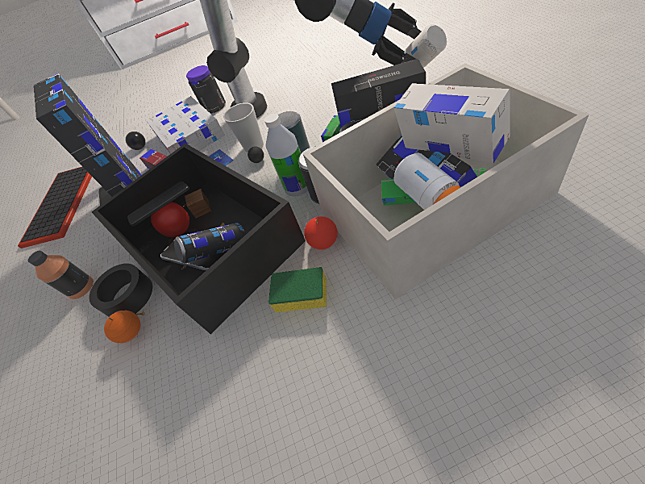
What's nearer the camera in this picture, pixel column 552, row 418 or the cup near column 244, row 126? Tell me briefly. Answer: Pixel column 552, row 418, it seems.
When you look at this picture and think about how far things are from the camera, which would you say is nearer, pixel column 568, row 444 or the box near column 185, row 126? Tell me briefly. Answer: Looks like pixel column 568, row 444.
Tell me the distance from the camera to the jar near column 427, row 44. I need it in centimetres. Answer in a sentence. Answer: The depth is 75.6 centimeters.
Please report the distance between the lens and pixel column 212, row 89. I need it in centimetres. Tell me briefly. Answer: Approximately 112.0 centimeters.
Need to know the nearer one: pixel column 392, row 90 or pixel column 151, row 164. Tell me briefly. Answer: Going with pixel column 392, row 90.
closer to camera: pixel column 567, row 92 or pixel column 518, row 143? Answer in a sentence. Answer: Pixel column 518, row 143 is the nearer one.
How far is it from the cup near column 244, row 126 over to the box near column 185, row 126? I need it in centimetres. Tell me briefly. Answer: Just about 24.4 centimeters.
